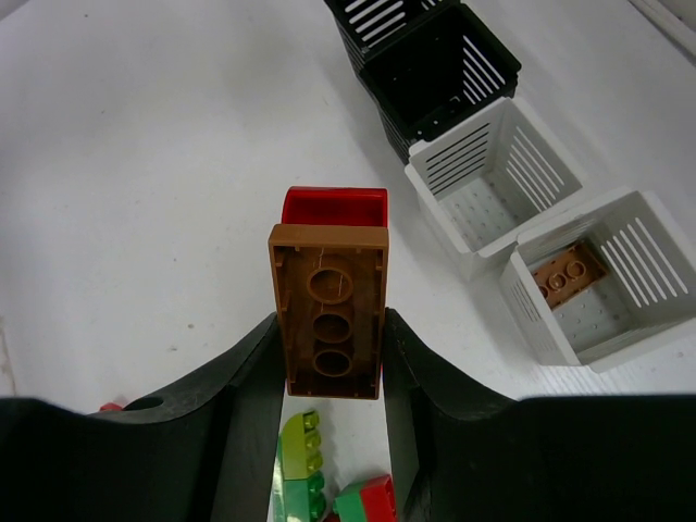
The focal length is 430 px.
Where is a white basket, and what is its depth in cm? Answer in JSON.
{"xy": [638, 309], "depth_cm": 30.2}
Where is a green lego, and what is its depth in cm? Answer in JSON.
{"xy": [300, 439], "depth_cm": 33.0}
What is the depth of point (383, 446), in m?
0.34
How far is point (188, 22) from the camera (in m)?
0.50
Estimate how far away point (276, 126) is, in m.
0.43
